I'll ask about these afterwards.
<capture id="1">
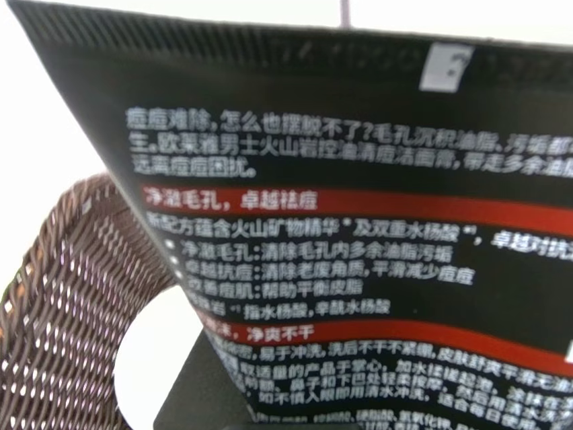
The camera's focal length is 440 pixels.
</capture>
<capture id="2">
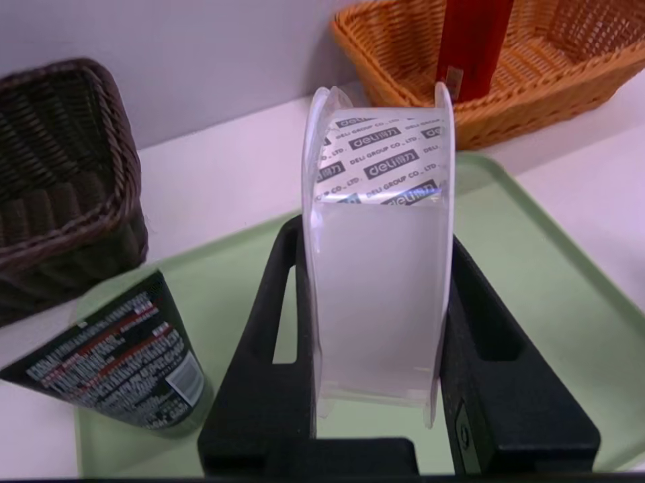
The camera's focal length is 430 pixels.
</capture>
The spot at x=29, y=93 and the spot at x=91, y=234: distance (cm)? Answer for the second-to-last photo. 8.8 cm or so.
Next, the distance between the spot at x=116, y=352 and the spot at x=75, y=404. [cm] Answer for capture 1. Around 4.1 cm, point to point.
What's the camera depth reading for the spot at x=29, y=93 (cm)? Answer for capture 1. 26.3 cm.
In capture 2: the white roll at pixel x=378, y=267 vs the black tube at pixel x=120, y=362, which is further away The black tube.
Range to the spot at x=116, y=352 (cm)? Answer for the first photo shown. Maybe 28.6 cm.
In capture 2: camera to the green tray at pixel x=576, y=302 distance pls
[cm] Roughly 31.3 cm.
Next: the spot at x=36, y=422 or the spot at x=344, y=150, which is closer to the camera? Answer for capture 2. It looks like the spot at x=344, y=150 is nearer.
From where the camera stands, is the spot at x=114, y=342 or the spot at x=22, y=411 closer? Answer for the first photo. The spot at x=22, y=411 is nearer.
